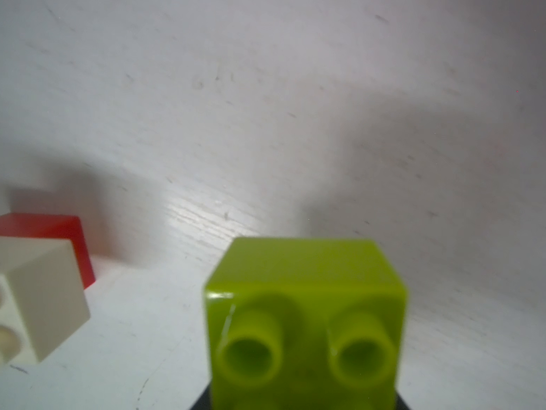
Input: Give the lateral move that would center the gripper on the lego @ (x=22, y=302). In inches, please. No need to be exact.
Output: Estimate: 3 inches to the left.
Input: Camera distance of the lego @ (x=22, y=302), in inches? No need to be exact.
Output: Somewhere near 3 inches.
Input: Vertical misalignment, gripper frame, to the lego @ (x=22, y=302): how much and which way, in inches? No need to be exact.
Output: Just 1 inch up.
